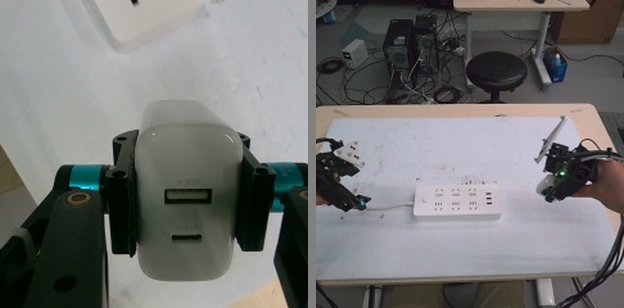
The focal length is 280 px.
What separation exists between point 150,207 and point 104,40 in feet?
0.68

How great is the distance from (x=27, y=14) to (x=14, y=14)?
1.1 cm

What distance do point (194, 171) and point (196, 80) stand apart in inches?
7.70

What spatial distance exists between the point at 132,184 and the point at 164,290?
23.1cm

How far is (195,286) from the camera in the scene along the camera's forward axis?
0.28m

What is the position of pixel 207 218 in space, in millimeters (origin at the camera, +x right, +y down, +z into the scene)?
(17, 21, 91)

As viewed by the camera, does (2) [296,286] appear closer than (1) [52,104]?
Yes

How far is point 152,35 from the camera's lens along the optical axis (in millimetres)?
243

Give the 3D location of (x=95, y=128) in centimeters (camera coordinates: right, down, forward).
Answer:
(-5.4, -2.3, 25.7)

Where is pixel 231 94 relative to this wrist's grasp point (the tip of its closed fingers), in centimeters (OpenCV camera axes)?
(6.7, -6.4, 15.7)

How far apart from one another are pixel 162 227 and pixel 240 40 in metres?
0.23

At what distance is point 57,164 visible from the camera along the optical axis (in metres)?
0.26

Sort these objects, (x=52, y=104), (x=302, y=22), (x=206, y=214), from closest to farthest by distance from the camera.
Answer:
(x=206, y=214) → (x=52, y=104) → (x=302, y=22)

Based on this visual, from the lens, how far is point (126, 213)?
0.274ft

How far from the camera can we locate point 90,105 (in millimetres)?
255

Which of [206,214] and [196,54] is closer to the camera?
[206,214]

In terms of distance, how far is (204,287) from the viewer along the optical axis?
28.4 centimetres

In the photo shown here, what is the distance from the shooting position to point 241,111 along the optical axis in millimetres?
272

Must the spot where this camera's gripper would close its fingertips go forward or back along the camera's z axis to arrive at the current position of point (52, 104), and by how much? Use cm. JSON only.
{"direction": "forward", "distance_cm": 13.8}

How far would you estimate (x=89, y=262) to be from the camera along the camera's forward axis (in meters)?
0.05

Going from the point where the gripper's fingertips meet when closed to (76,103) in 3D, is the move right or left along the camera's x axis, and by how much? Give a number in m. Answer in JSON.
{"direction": "left", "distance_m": 0.078}

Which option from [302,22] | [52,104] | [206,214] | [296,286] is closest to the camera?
[296,286]

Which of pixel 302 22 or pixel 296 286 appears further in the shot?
pixel 302 22

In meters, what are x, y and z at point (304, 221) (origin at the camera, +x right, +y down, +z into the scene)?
(0.035, 0.015, 0.064)

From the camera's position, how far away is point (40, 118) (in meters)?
0.25

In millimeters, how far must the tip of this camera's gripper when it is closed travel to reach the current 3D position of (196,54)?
183
